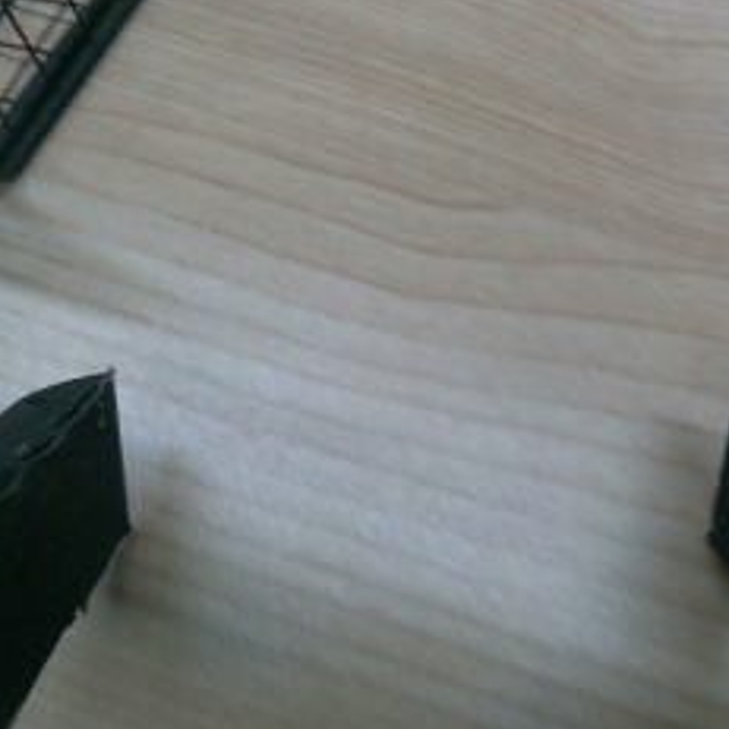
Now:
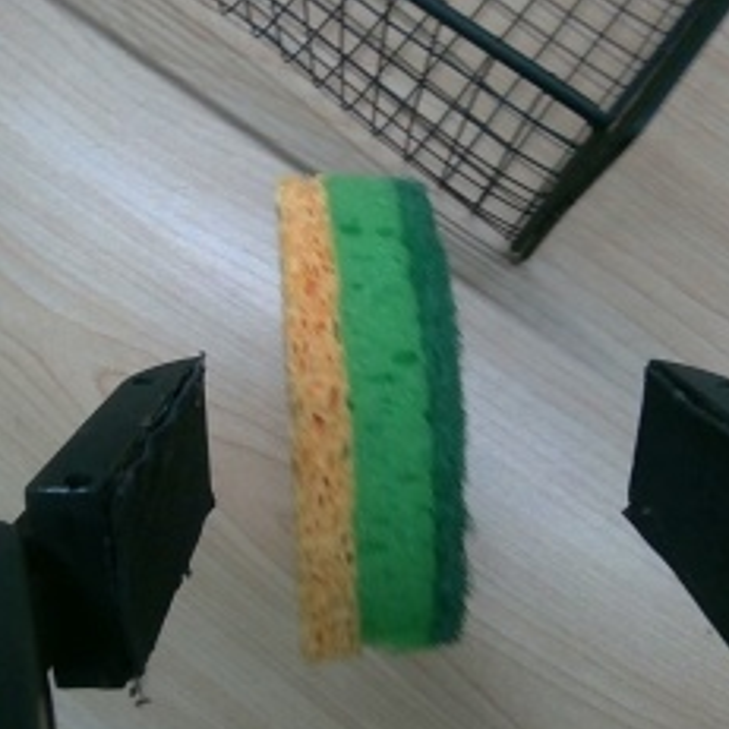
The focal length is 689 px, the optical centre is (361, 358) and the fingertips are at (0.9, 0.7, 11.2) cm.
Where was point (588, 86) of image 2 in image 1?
out of view
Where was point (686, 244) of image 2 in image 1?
[281, 95]
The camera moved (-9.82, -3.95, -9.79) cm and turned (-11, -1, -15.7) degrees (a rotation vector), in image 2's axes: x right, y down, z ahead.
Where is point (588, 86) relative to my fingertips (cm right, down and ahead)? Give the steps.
Same point in image 1: out of view, so can't triangulate
Depth by eye: about 22.4 cm
Right of the camera = (x - centre x) * depth / focal length = (588 - 361) * 22.4 / 689 = 7.4 cm
Down from the camera = (y - centre y) * depth / focal length = (86 - 358) * 22.4 / 689 = -8.8 cm
Offset = (right, down, depth) - fingertips = (7.4, -8.8, 22.4) - (0.9, 0.7, 11.2) = (6.5, -9.5, 11.2) cm
Would the fingertips close on that exact spot? no
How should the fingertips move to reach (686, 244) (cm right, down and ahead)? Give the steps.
Same point in image 1: (281, 95)
Lens distortion: small
With the camera's turn undone = (281, 95) rotated by (11, 1, 15.7) degrees = (386, -81)
Disparity in y = -81 - 244 = -325 px
Pixels from centre = -81 - 358 = -439 px
Depth = (focal length * move down - pixels from centre * move ahead) / disparity = (689 * (-3.95) - (-439) * (-9.79)) / (-325) = (-2721.55 - 4297.81) / (-325) = -7019.36 / (-325) = 21.6 cm
Right of the camera = (x - centre x) * depth / focal length = (686 - 361) * 21.6 / 689 = 10.2 cm
Down from the camera = (y - centre y) * depth / focal length = (244 - 358) * 21.6 / 689 = -3.6 cm
Offset = (right, down, depth) - fingertips = (10.2, -3.6, 21.6) - (0.9, 0.7, 11.2) = (9.3, -4.3, 10.4) cm
Would the fingertips close on that exact spot? no
